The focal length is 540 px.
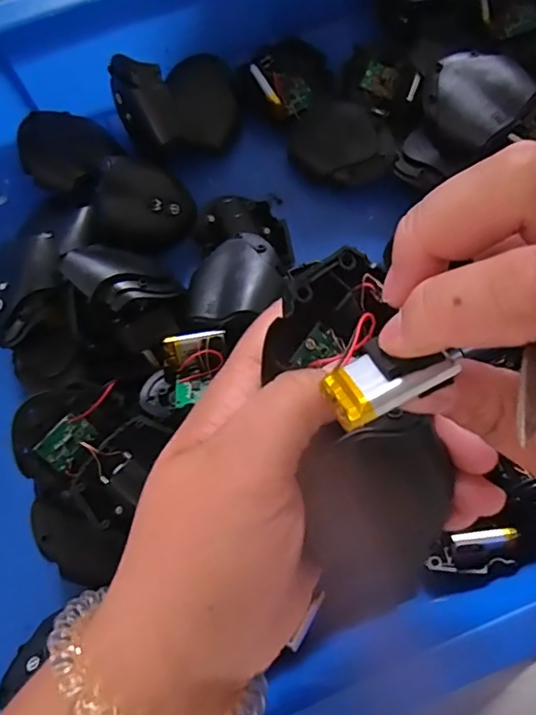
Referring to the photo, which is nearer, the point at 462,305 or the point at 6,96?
the point at 462,305

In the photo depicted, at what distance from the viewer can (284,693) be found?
24.7 cm

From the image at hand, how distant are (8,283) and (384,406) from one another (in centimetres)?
22.9

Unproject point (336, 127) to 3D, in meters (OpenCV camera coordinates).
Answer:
(0.041, -0.137, 0.319)

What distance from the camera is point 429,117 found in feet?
1.01

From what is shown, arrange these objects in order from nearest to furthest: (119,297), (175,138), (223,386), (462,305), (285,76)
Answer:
(462,305) → (223,386) → (119,297) → (175,138) → (285,76)

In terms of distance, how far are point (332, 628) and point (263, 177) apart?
0.26 m

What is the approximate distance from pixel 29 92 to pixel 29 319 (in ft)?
0.47

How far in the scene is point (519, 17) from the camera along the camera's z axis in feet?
1.12

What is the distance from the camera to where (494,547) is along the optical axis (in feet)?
0.83

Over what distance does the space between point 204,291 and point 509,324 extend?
189 millimetres

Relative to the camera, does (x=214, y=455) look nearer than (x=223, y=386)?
Yes

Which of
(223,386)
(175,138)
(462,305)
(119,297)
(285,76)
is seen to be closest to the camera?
(462,305)

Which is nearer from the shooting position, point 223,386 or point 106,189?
point 223,386

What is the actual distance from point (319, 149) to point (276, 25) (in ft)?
0.28

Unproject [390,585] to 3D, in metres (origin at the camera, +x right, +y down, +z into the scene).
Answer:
(0.064, 0.118, 0.278)

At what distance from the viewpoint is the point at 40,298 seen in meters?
0.27

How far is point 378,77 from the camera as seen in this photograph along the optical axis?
335 millimetres

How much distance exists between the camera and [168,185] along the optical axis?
30.9cm

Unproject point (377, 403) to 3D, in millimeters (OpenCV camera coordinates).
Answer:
(26, 11, 129)

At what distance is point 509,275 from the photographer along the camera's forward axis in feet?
0.34

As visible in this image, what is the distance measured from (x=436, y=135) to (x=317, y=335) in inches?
7.81

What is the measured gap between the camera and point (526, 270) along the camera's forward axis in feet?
0.33
